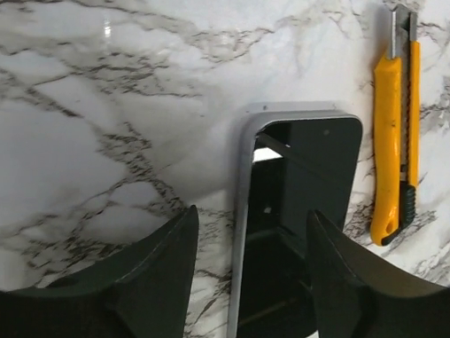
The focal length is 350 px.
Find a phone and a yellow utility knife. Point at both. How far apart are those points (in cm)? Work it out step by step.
Phone: pixel (297, 155), depth ≈ 16.5 cm
Yellow utility knife: pixel (398, 70), depth ≈ 17.6 cm
Gap in the image plane ≈ 6.9 cm
Depth gap = 17.6 − 16.5 = 1.1 cm
Straight-line distance = √(gap in the image plane² + depth gap²) = √(6.9² + 1.1²) = 7.0 cm
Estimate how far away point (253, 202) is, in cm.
15.9
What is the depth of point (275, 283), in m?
0.189
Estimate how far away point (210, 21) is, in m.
0.130
